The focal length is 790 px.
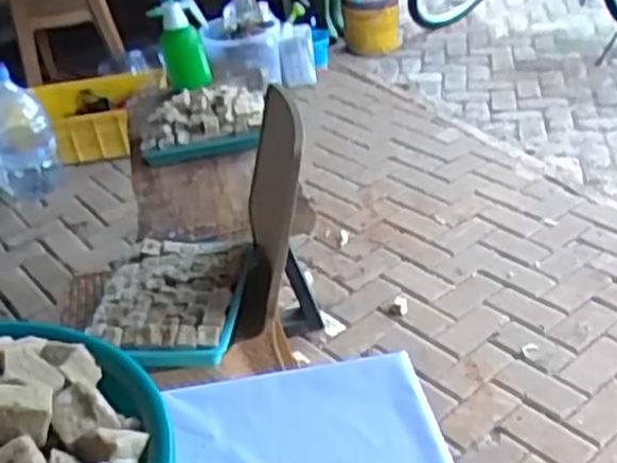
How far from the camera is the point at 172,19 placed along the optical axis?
2.244 m

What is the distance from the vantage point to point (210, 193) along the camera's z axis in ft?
6.057

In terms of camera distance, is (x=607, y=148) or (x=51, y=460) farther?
(x=607, y=148)

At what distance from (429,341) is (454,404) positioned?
232 millimetres

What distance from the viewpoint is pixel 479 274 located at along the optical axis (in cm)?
215.6

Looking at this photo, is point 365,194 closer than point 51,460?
No

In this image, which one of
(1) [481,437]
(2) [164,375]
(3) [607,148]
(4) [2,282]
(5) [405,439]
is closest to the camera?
(5) [405,439]

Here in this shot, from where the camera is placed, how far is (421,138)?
287.2cm

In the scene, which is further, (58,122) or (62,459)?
(58,122)

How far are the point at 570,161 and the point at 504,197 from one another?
370 millimetres

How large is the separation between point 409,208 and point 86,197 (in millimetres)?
1119

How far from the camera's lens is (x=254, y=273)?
1611 mm

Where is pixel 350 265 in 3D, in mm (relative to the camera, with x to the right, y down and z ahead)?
(121, 98, 2271)

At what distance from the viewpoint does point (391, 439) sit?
685 millimetres

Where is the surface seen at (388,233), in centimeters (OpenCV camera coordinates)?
(24.2, 0.7, 237.4)

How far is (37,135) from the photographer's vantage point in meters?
2.780

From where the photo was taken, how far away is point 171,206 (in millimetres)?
1828

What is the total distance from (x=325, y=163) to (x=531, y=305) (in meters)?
0.992

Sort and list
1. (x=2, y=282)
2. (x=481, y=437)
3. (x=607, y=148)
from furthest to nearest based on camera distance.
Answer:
(x=607, y=148), (x=2, y=282), (x=481, y=437)

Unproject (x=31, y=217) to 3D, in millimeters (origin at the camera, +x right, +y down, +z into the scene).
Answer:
(-942, -45, 2746)

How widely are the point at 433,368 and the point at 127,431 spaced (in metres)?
1.400

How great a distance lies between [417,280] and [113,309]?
99.5cm

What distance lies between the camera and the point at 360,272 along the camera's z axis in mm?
2237
